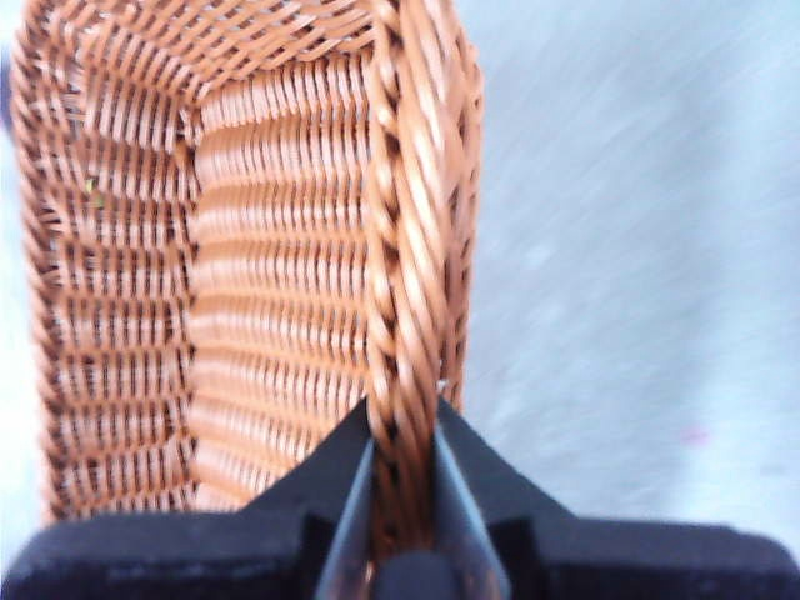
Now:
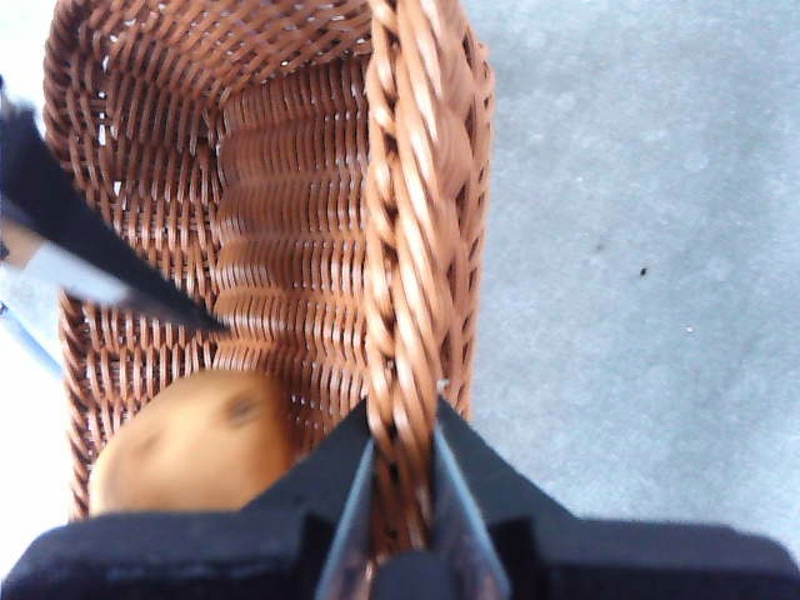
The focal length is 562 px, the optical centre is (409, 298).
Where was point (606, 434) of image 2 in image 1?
hidden
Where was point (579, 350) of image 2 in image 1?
hidden
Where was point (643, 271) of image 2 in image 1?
hidden
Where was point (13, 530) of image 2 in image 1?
out of view
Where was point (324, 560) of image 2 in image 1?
on the gripper
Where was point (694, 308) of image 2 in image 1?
hidden
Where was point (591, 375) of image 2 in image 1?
hidden
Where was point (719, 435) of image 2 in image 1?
hidden
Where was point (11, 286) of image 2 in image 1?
out of view
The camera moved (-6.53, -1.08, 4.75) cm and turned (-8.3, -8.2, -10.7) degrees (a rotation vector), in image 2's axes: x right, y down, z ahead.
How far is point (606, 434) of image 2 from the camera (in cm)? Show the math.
Same point in image 1: hidden, so can't triangulate
Depth ≈ 28.5 cm
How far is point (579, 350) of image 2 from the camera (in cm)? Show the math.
Same point in image 1: hidden, so can't triangulate
Depth ≈ 29.3 cm
